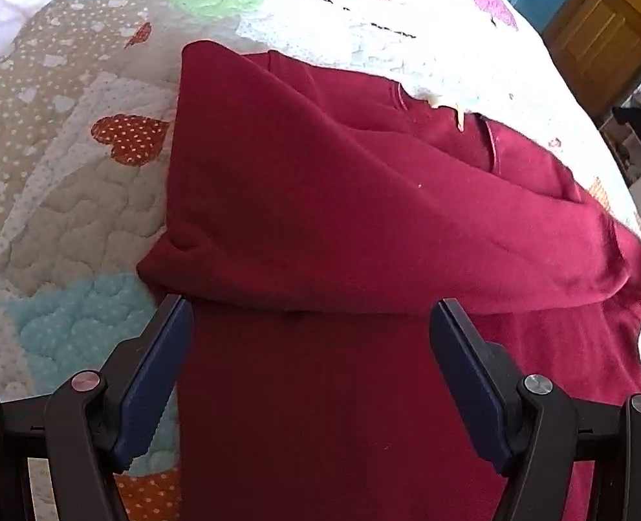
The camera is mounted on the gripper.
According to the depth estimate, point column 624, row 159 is 165.9 cm from the camera.
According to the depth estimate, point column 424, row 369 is 18.2 cm from the camera.
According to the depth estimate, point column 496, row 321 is 21.6 cm from the camera.
